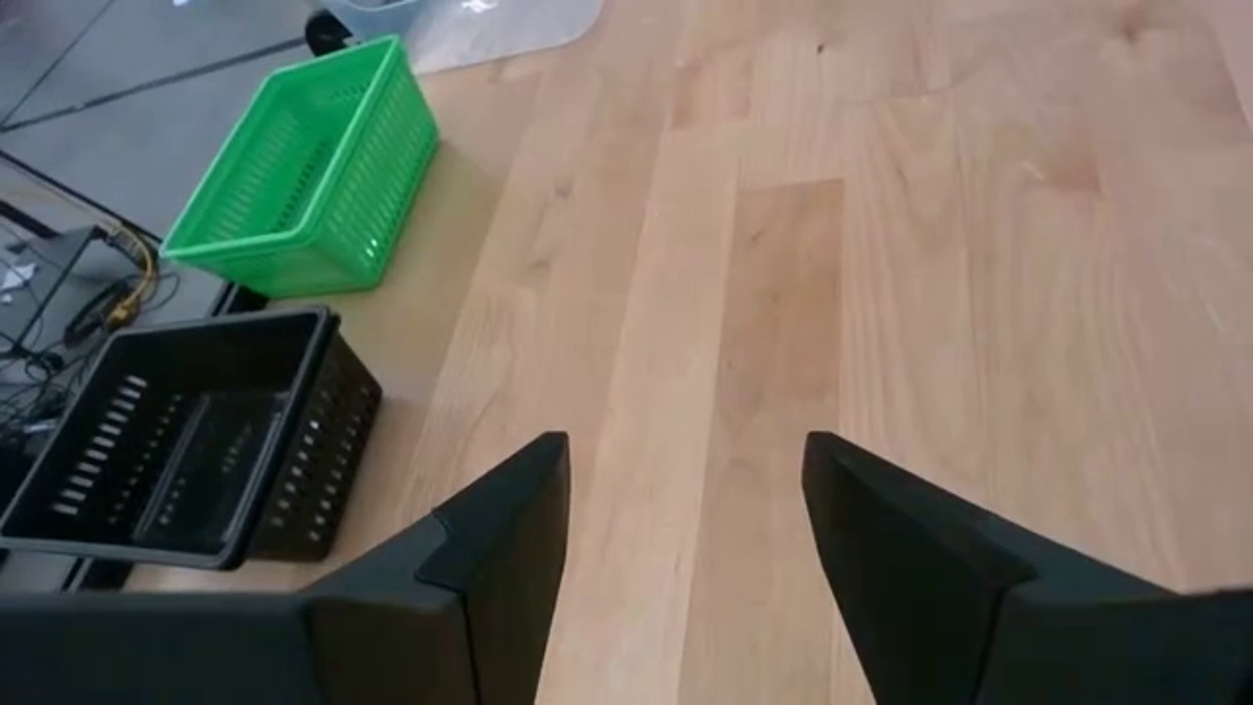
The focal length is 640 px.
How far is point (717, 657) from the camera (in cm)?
20.3
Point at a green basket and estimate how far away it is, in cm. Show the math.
Pixel: (288, 185)
Edges: (260, 290), (362, 45)
Apparent span = √((362 − 260)² + (290 − 45)²) = 265 px
True span ≈ 15.7 cm
Depth = focal length × true span ÷ apparent span = 640 × 15.7 ÷ 265 = 37.9 cm
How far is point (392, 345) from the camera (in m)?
0.335
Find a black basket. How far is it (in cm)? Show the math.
Pixel: (192, 472)
Edges: (41, 455), (369, 431)
Apparent span = √((369 − 41)² + (455 − 431)²) = 329 px
True span ≈ 15.9 cm
Depth = focal length × true span ÷ apparent span = 640 × 15.9 ÷ 329 = 30.9 cm
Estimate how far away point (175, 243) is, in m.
0.346
